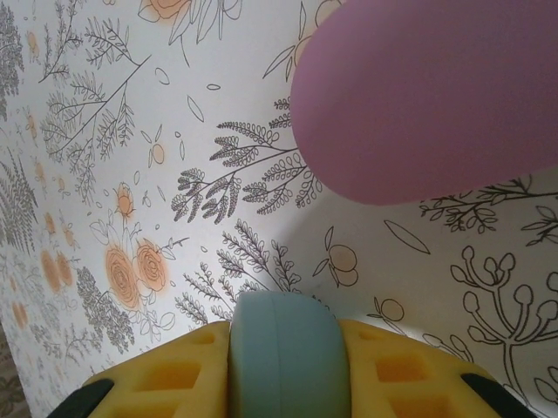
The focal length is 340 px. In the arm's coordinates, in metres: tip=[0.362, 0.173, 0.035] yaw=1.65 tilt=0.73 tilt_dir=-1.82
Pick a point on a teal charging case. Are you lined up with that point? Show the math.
Teal charging case: pixel (283, 348)
Spot straight below the gripper: (331, 304)
Gap right in the image ~ 0.011 m (measured in the arm's xy plane; from this camera angle, the point appears left of the landing spot)
Gap up in the image ~ 0.009 m (measured in the arm's xy plane; from this camera angle, the point appears below the landing spot)
Image right, in the arm's axes = (cos(yaw), sin(yaw)) = (cos(1.65), sin(1.65)) = (-0.079, 0.997)
Image up, in the arm's axes = (-sin(yaw), cos(yaw)) = (-0.997, -0.079)
Move = gap right * image right + gap up * image up = 0.011 * (-0.079, 0.997) + 0.009 * (-0.997, -0.079) = (-0.010, 0.010) m
Goal = tip + move = (0.362, 0.173) + (-0.010, 0.010) = (0.352, 0.183) m
Length of the move = sqrt((-0.010)**2 + 0.010**2) = 0.014 m
Lined up (within 0.02 m)? 0.014 < 0.02, so yes
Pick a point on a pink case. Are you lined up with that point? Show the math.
Pink case: pixel (427, 96)
Spot straight below the gripper: (331, 304)
Gap right in the image ~ 0.034 m
Gap up in the image ~ 0.061 m
Image right, in the arm's axes = (cos(yaw), sin(yaw)) = (cos(1.65), sin(1.65)) = (-0.079, 0.997)
Image up, in the arm's axes = (-sin(yaw), cos(yaw)) = (-0.997, -0.079)
Move = gap right * image right + gap up * image up = 0.034 * (-0.079, 0.997) + 0.061 * (-0.997, -0.079) = (-0.064, 0.029) m
Goal = tip + move = (0.362, 0.173) + (-0.064, 0.029) = (0.298, 0.202) m
Length of the move = sqrt((-0.064)**2 + 0.029**2) = 0.070 m
Lined up (within 0.02 m)? 0.070 >= 0.02, so no
